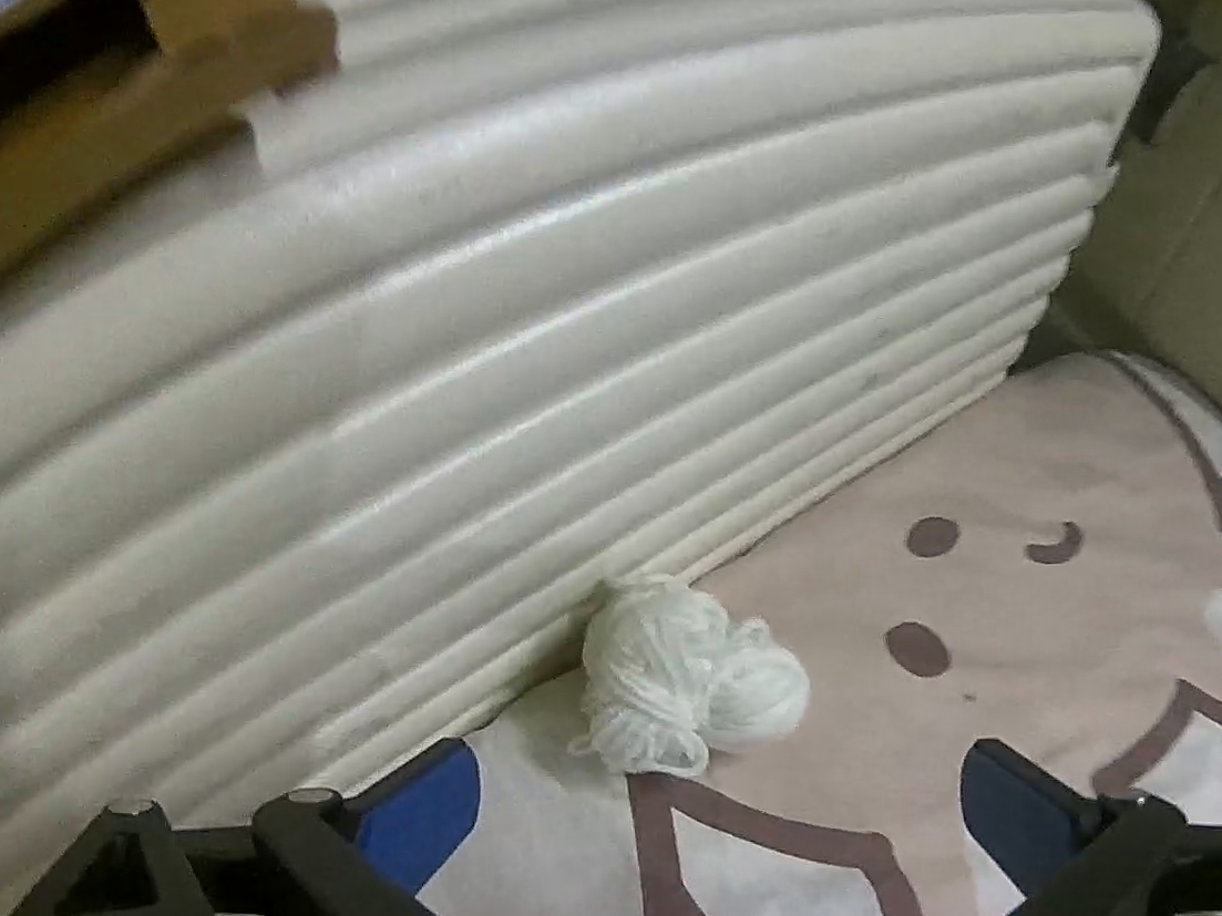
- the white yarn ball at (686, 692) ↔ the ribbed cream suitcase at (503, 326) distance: 116 mm
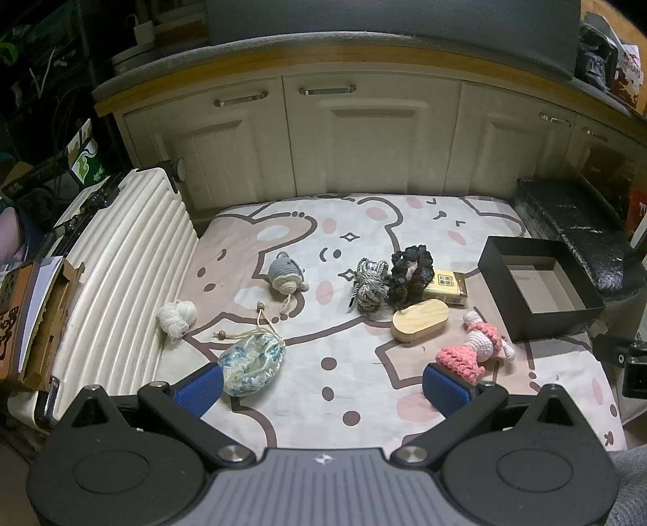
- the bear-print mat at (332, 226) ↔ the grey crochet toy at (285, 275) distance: 186 mm
